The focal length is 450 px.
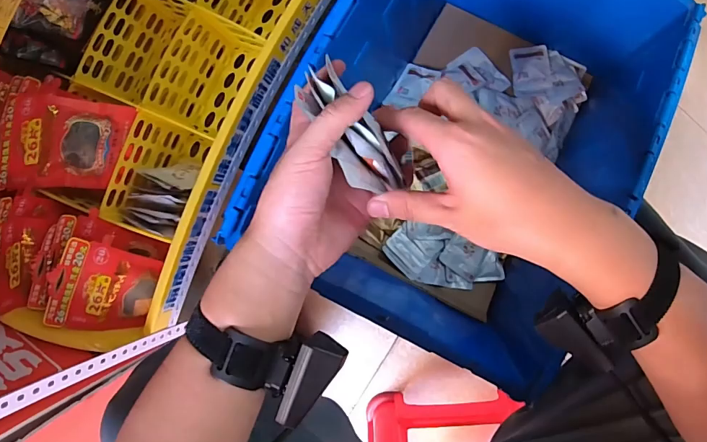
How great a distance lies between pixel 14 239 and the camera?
0.448m

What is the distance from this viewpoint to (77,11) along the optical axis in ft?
1.437

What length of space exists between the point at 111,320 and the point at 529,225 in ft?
1.819

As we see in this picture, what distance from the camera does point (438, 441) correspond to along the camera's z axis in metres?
0.812

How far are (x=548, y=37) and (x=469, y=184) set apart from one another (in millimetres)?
641

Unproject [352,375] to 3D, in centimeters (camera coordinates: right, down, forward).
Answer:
(-0.4, 30.3, 83.5)

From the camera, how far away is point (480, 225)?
10.48 inches

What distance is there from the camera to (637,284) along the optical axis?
0.733 ft

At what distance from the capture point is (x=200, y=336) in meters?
0.278

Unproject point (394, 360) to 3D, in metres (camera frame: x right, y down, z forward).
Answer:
(0.077, 0.267, 0.817)

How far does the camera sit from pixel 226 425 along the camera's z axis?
27.2 cm

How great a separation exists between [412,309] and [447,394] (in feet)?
0.807

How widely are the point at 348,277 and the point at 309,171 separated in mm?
412

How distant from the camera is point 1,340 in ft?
1.403

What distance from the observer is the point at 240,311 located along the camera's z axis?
276mm

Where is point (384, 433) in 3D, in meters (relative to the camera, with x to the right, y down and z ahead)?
(0.050, 0.368, 0.706)
